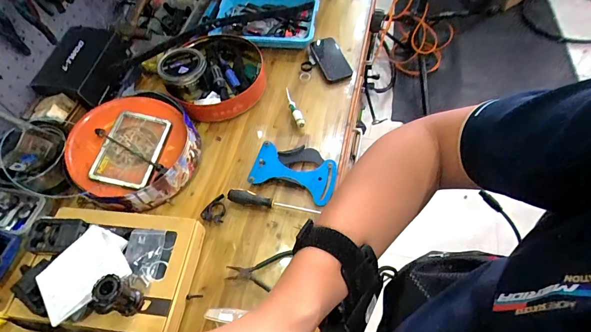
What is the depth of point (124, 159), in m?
0.751
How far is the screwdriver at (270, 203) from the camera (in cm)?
76.1
